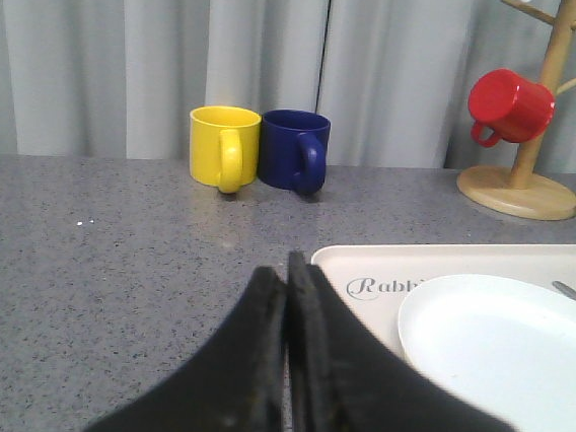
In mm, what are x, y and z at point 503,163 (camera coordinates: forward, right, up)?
(751, 324, 79)

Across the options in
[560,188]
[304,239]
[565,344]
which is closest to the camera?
[565,344]

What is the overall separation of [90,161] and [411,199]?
0.42m

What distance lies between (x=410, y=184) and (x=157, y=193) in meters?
0.34

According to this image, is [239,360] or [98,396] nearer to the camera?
[239,360]

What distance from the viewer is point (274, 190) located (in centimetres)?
61.8

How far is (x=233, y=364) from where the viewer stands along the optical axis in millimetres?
75

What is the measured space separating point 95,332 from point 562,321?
0.37 m

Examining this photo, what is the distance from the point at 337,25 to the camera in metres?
0.62

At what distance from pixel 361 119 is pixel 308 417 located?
2.101ft

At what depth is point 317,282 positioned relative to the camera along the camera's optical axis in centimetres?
10.5

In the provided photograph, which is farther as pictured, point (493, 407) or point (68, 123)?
point (68, 123)

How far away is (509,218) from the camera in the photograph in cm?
60.9

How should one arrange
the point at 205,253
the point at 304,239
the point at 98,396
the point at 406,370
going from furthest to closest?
1. the point at 304,239
2. the point at 205,253
3. the point at 98,396
4. the point at 406,370

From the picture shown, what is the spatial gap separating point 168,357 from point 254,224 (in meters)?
0.21

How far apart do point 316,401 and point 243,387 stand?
1.5 centimetres

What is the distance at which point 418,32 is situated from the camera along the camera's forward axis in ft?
2.11

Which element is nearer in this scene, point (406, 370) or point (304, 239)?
point (406, 370)

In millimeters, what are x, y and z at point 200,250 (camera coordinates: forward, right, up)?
(477, -84, -33)

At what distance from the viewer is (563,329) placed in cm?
41.3

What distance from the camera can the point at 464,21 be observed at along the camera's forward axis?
2.098 ft

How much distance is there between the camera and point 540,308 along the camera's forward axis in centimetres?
42.7

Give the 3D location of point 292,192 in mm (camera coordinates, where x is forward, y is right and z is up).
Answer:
(619, 6, 30)
